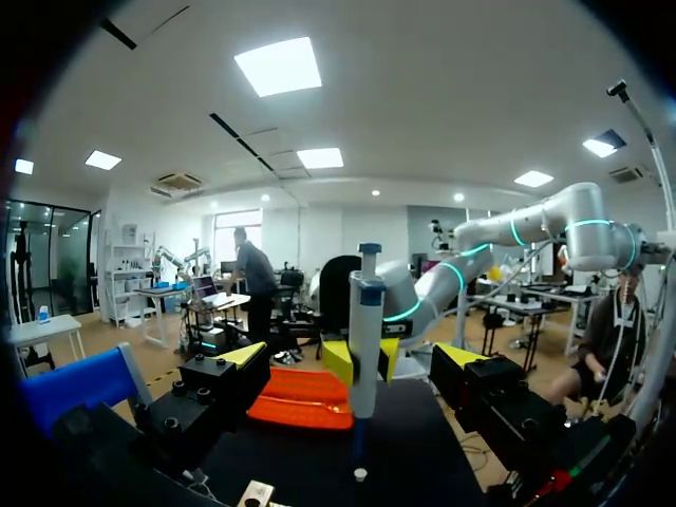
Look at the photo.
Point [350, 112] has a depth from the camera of 6 feet.
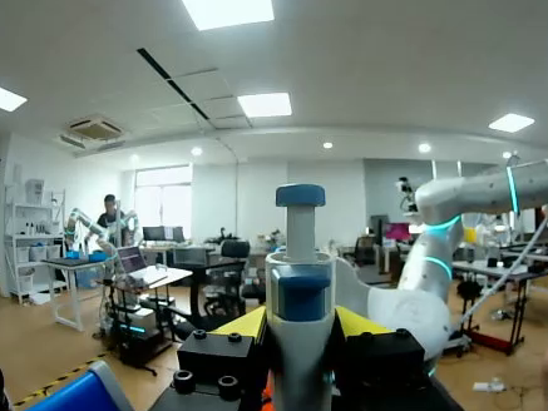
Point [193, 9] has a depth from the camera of 5 feet.
